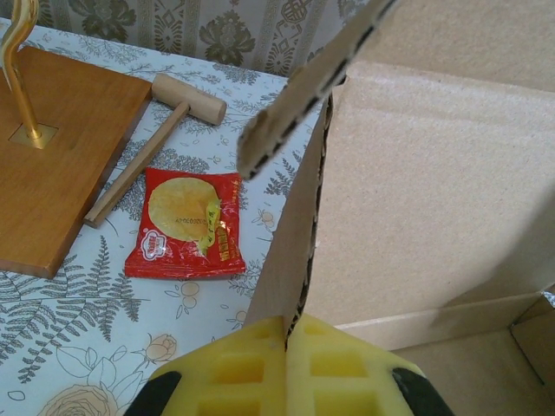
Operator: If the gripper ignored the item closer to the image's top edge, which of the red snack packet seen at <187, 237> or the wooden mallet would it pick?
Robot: the red snack packet
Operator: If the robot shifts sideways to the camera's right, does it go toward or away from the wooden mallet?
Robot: away from
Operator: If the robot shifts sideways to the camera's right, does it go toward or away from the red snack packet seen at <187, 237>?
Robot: away from
